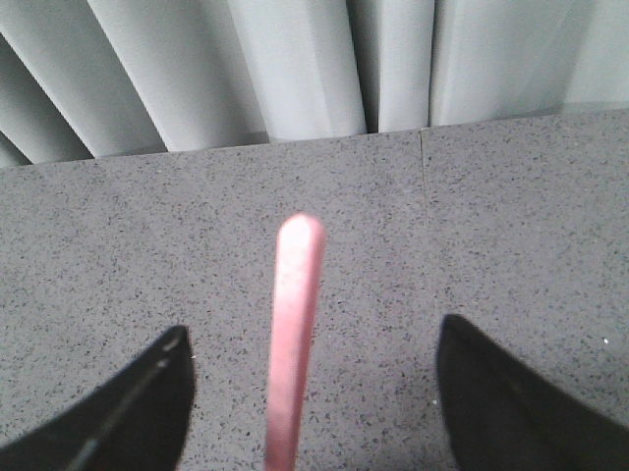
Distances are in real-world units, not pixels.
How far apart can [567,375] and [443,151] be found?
18.6cm

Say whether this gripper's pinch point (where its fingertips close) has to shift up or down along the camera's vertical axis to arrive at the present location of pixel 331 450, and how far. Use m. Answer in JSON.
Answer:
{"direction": "down", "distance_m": 0.091}

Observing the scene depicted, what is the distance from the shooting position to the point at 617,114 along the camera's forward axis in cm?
37.1

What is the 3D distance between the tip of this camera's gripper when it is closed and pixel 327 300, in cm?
20.5

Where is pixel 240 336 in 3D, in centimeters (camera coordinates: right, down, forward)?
(-4.6, 7.3, 31.7)

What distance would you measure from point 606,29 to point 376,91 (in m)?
0.18

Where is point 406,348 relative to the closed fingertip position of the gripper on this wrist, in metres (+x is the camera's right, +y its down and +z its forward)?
(0.054, 0.043, 0.174)

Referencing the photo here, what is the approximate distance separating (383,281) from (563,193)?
0.14 m

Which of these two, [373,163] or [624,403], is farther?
[373,163]

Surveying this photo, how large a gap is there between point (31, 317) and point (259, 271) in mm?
174

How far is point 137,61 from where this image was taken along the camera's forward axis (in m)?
0.38

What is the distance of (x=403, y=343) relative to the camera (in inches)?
11.51

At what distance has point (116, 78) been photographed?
0.44 meters

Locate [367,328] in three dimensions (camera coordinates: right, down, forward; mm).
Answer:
(35, 65, 303)

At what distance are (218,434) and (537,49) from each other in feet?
1.14

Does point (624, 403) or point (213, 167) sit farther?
point (213, 167)

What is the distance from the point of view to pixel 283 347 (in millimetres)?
94

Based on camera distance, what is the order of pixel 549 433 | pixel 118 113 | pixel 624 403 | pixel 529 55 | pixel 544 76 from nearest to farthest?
pixel 549 433
pixel 624 403
pixel 529 55
pixel 544 76
pixel 118 113

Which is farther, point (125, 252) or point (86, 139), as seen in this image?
point (86, 139)

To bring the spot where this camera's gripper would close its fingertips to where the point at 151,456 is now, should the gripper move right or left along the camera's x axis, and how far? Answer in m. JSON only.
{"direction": "left", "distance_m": 0.031}

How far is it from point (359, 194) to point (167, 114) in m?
0.18

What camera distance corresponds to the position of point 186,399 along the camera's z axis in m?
0.10

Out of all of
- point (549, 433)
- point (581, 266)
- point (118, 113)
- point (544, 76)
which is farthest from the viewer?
point (118, 113)

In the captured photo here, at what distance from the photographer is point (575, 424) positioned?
69mm

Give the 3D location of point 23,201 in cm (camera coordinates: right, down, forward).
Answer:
(-26.3, -2.1, 44.6)

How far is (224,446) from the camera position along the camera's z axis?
275 mm

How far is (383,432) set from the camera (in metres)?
0.26
